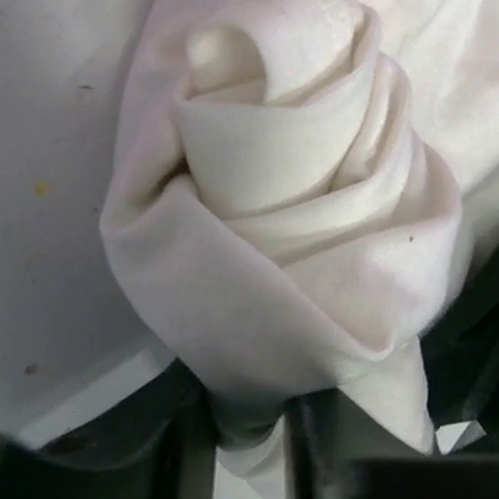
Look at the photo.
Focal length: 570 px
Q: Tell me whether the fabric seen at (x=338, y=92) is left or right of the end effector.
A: right
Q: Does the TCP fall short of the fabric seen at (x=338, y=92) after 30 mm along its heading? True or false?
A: false
